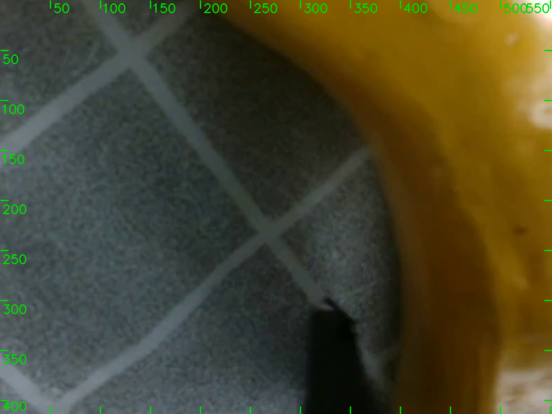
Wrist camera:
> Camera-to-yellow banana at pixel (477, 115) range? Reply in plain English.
Approximately 81 mm.
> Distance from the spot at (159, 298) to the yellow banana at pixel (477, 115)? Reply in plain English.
The distance is about 65 mm.
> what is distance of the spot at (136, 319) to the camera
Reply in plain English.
Its depth is about 115 mm.
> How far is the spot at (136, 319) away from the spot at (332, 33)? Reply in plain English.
64 mm or so.
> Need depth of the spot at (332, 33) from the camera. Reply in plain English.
Close to 81 mm.
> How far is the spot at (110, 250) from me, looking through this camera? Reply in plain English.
Roughly 110 mm from the viewpoint.
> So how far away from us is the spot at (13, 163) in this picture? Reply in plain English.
Around 100 mm.
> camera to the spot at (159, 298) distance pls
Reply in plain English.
Estimated at 116 mm.
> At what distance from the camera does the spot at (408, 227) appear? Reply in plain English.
It's about 102 mm away.
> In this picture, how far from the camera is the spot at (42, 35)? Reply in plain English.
Estimated at 97 mm.
